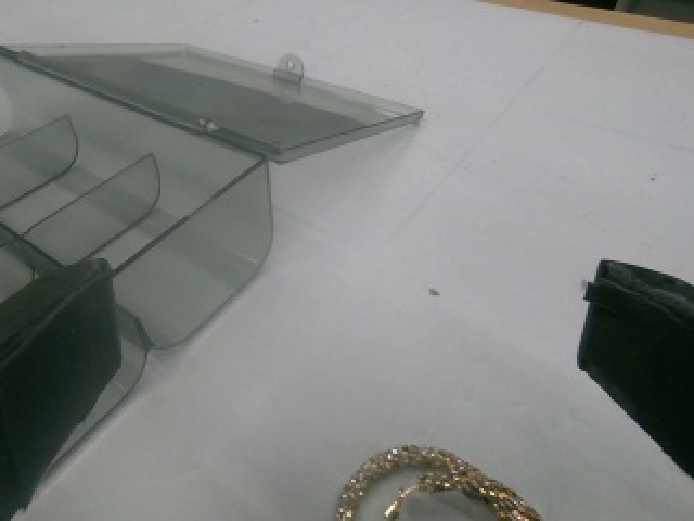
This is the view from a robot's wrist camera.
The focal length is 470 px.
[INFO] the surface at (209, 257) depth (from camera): 5.6 inches
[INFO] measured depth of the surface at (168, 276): 5.1 inches
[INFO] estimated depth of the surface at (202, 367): 5.7 inches
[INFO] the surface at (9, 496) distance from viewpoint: 2.1 inches
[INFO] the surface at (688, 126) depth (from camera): 10.1 inches
